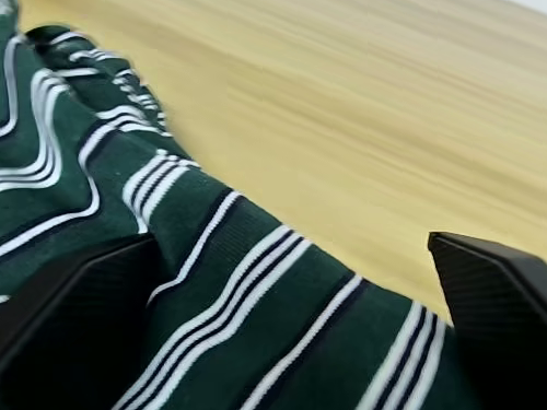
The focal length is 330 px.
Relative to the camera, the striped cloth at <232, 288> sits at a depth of 3 inches.
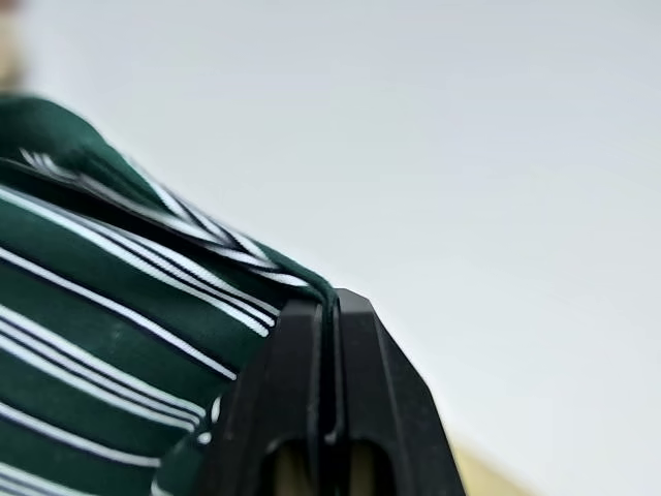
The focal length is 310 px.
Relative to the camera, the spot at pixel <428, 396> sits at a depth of 3 inches.
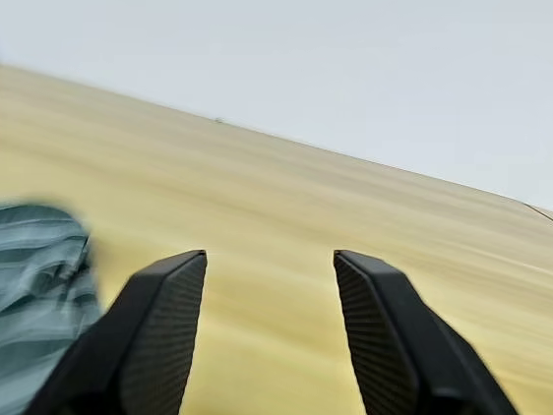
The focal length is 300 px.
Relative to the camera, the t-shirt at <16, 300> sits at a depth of 6 inches.
